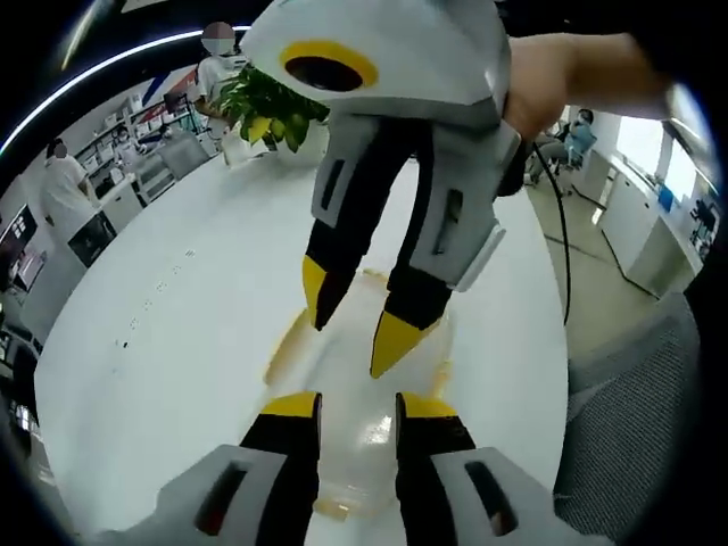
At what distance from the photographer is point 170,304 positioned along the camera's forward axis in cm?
29.1

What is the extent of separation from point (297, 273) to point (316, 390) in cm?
15.8

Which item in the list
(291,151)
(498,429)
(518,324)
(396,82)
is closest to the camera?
(396,82)

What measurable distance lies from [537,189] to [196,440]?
3.366 meters

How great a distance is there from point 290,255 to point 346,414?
9.07 inches

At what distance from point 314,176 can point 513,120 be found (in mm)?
512

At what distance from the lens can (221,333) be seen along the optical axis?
10.03 inches

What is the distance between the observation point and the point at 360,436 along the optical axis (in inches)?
7.03

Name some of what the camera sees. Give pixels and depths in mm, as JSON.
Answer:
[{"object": "potted plant", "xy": [264, 101], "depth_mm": 390}, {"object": "white table", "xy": [171, 341], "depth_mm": 246}, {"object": "container", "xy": [355, 393], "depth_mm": 206}]

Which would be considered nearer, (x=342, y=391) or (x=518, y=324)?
(x=342, y=391)

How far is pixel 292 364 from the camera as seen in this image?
0.228m

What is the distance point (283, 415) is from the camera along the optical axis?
0.265 feet

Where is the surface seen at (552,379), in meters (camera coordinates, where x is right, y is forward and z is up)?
(0.210, 0.185, -0.107)

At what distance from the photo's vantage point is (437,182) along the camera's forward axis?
0.272 feet

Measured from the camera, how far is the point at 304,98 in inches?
15.97

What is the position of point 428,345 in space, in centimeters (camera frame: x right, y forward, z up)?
(6.9, 23.3, -6.5)

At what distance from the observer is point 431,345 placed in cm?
23.2

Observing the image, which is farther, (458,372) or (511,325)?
(511,325)
